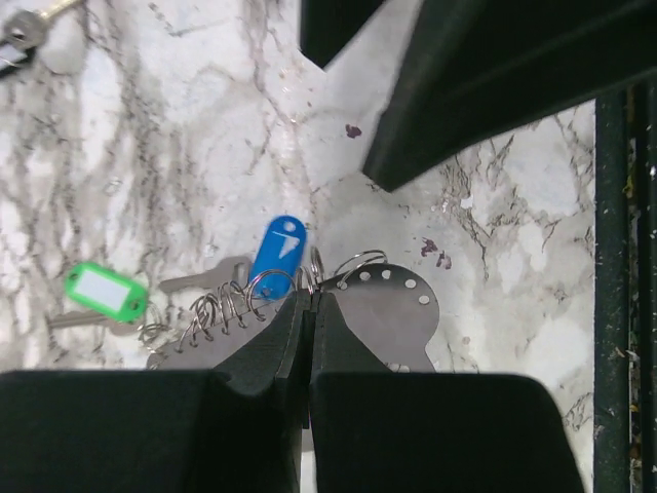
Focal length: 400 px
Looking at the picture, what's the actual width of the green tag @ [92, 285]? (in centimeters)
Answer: 2.3 centimeters
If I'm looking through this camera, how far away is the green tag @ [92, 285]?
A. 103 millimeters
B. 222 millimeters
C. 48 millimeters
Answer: B. 222 millimeters
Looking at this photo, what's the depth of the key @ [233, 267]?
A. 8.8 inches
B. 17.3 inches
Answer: A. 8.8 inches
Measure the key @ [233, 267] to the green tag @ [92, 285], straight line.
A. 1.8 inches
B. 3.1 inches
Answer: B. 3.1 inches
